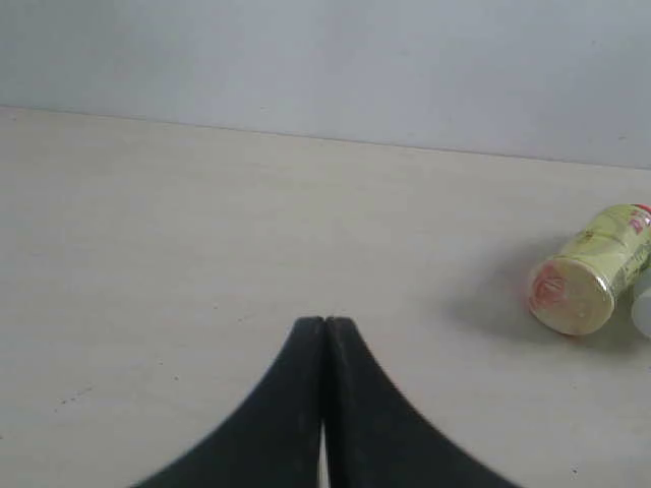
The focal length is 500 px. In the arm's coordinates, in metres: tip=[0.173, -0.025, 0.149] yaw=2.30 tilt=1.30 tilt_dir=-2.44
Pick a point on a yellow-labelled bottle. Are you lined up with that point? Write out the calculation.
Yellow-labelled bottle: pixel (589, 286)
Where the gripper would land if lowered vertically: below the image
Gap right in the image ≈ 0.213 m
Gap up in the image ≈ 0.198 m
Image right, in the arm's axes = (cos(yaw), sin(yaw)) = (cos(2.30), sin(2.30)) = (-0.666, 0.746)
Image up, in the arm's axes = (-sin(yaw), cos(yaw)) = (-0.746, -0.666)
Move = gap right * image right + gap up * image up = 0.213 * (-0.666, 0.746) + 0.198 * (-0.746, -0.666) = (-0.290, 0.027) m
Goal = tip + move = (0.173, -0.025) + (-0.290, 0.027) = (-0.117, 0.002) m
Distance to move = sqrt((-0.290)^2 + 0.027^2) = 0.291 m
Lined up (within 0.02 m)? 0.291 >= 0.02, so no
